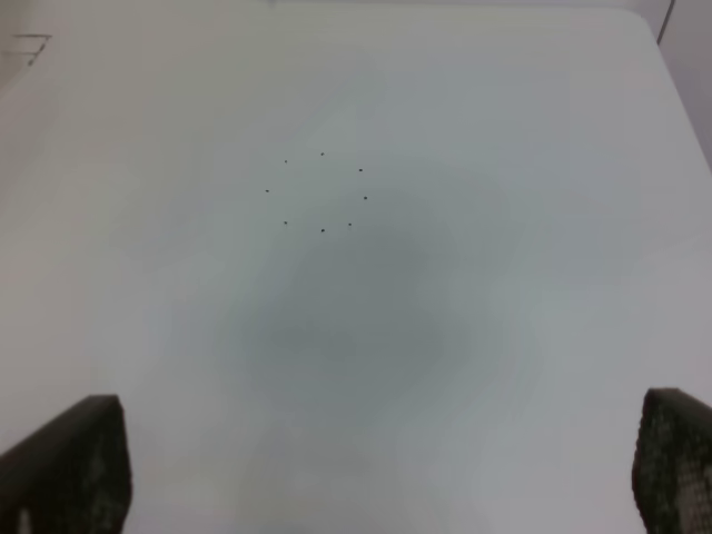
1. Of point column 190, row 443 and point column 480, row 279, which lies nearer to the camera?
Point column 190, row 443.
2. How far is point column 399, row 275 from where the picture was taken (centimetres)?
Around 47.3 centimetres.
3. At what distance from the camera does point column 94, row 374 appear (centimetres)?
Around 41.6 centimetres.
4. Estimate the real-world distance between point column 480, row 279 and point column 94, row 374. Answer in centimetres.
Around 25.8 centimetres.
